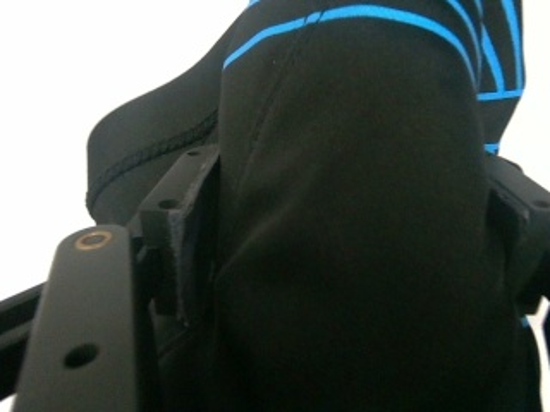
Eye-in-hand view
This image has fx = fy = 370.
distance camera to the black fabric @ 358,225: 6.5 centimetres
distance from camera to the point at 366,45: 6.9 centimetres
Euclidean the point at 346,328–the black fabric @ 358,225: 1.8 centimetres
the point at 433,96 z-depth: 6.9 centimetres
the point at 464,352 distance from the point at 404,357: 1.1 centimetres
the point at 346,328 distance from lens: 6.5 centimetres
